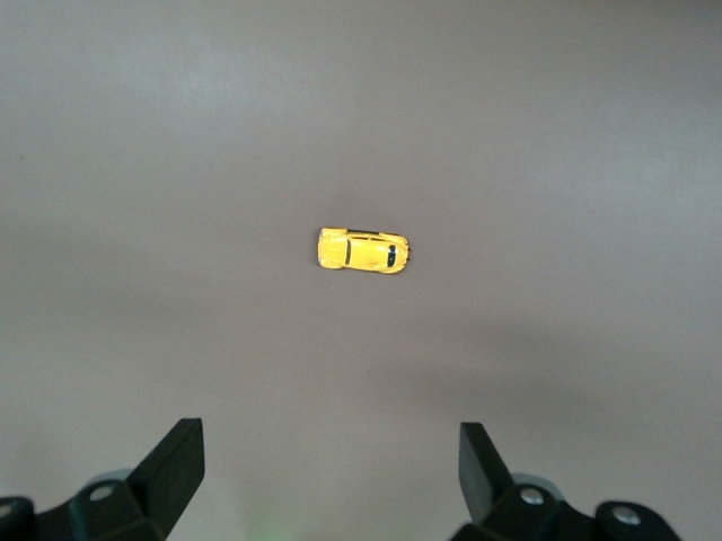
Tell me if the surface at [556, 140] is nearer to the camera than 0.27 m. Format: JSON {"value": false}
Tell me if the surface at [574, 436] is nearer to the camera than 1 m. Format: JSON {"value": true}
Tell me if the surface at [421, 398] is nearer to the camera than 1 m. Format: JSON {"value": true}
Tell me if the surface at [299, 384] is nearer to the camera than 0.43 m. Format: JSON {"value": false}
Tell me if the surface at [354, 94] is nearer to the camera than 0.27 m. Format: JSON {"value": false}
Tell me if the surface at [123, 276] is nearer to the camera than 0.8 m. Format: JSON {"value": true}
